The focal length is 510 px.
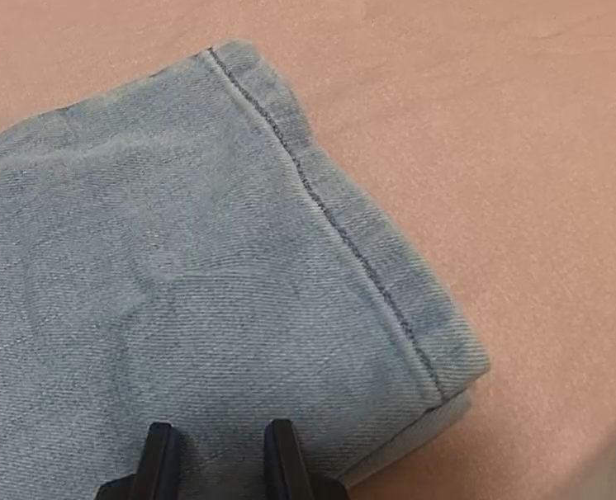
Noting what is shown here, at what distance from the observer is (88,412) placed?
11.4 cm

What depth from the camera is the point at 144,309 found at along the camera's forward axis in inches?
5.09

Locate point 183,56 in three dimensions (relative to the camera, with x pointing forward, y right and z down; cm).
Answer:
(19.9, -4.9, -8.3)

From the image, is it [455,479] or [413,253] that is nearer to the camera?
[455,479]

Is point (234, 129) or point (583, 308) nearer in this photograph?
point (583, 308)

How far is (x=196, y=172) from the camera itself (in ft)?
0.512

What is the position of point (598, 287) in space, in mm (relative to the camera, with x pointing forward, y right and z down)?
(147, 96, 9)

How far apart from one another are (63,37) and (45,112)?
7.0 cm

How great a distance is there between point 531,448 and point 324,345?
0.062 meters

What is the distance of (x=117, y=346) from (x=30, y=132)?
0.324 ft

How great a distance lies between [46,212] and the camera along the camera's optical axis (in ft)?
0.479

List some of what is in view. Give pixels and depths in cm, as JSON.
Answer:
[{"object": "stitched hem", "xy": [350, 245], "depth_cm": 14.2}]

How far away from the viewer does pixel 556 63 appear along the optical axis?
222 millimetres

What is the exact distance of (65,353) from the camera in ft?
0.400

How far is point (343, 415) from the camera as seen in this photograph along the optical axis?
11.6 cm

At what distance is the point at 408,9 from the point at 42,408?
0.238 meters

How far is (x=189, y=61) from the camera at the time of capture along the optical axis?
0.615 ft

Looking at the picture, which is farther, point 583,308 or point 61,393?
point 583,308
